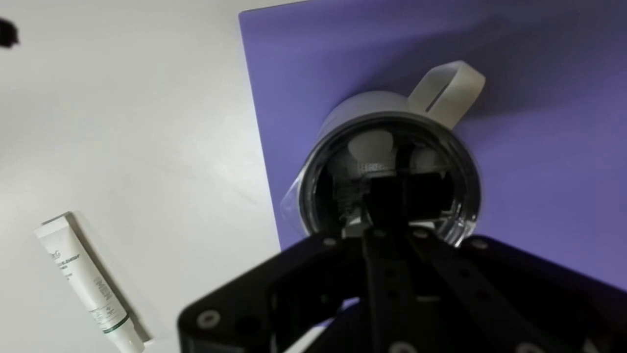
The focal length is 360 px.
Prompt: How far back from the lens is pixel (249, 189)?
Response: 28.4 cm.

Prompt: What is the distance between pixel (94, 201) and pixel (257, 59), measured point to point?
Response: 18.5 cm.

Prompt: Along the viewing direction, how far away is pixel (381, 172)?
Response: 17.5 cm.

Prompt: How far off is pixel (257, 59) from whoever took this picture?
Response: 24.9 cm.

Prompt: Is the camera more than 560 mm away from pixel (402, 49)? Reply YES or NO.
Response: NO.

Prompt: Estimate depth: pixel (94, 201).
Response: 30.1 cm.

